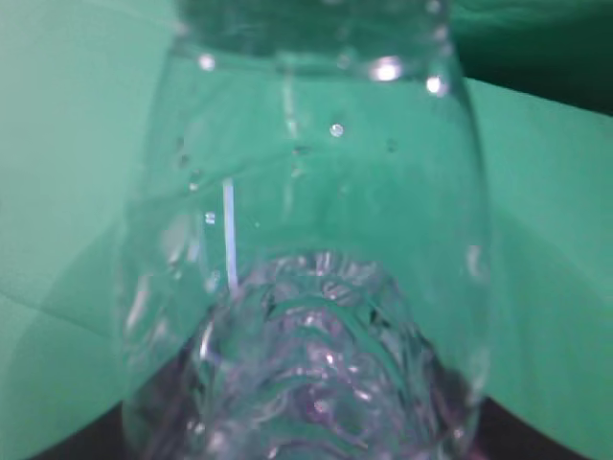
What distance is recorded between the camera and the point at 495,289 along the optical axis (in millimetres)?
323

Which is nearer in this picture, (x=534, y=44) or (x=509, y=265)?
(x=509, y=265)

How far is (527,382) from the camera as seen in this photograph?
284 mm

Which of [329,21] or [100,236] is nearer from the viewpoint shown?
[100,236]

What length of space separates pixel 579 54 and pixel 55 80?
47.9 centimetres

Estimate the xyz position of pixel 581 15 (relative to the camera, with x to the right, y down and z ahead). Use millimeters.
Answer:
(230, -166, 397)

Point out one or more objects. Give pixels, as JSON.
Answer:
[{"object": "bottle", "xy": [306, 241]}]

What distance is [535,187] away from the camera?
1.243 feet

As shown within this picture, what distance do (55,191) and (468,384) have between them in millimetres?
327

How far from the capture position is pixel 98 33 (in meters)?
0.490

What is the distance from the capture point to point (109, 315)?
1.015 ft

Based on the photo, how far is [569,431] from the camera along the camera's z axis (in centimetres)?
26.7

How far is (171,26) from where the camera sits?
50.6 cm

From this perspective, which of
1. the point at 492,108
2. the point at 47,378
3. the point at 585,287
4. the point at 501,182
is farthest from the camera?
the point at 492,108

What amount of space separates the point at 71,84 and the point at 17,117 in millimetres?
56

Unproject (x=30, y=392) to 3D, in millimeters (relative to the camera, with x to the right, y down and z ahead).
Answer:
(-164, 106, 280)

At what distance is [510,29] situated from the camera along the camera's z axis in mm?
428

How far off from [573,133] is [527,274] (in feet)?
0.537
